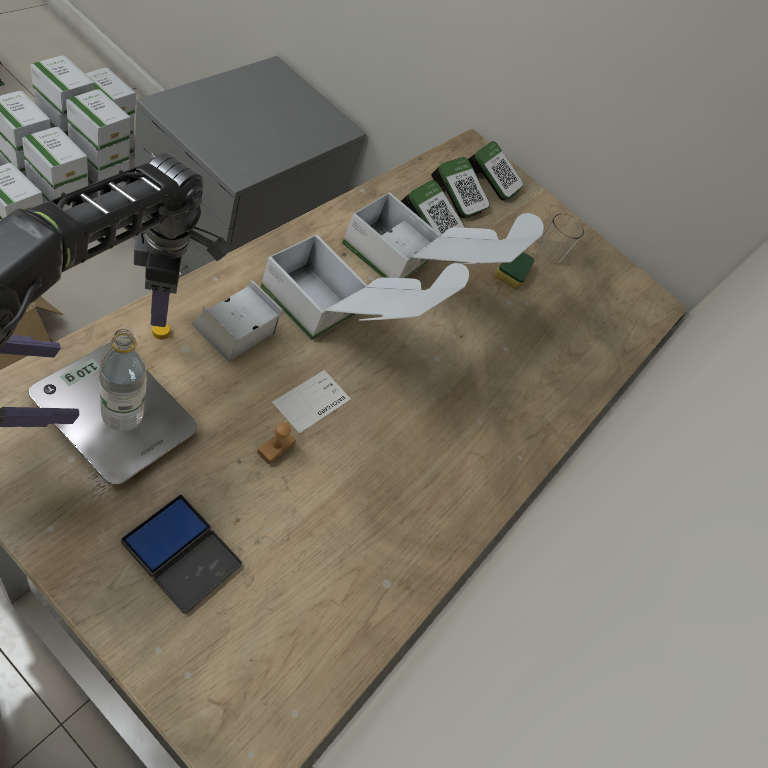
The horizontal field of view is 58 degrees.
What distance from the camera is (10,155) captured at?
229.1cm

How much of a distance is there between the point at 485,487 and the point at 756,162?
0.970 meters

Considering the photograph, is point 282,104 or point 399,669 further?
point 282,104

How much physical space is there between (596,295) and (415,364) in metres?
0.565

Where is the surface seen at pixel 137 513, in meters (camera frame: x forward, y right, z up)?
(1.036, -0.372, -0.195)

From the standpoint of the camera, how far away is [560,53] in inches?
65.96

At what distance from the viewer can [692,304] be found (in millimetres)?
1789

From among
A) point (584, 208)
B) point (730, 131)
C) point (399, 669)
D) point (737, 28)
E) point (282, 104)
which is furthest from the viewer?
point (282, 104)

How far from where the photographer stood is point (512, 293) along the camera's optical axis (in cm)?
156.7

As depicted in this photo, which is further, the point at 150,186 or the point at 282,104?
the point at 282,104

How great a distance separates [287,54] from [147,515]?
1.757m

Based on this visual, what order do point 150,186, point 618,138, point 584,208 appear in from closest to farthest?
point 150,186 < point 618,138 < point 584,208

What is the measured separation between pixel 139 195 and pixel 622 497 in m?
0.677

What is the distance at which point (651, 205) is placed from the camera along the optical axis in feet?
5.656

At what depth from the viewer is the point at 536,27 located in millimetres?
1680

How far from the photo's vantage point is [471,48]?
1.819m

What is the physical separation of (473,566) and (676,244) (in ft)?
3.336

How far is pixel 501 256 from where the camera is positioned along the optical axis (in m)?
1.278

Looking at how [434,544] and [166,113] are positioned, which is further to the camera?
[166,113]

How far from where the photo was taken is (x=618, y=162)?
1722mm

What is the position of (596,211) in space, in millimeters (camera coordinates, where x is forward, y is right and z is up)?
(1828, 566, 459)

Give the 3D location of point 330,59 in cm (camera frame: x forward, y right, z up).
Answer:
(214.2, -16.7, 101.2)

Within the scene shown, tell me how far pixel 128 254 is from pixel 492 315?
1.459 meters
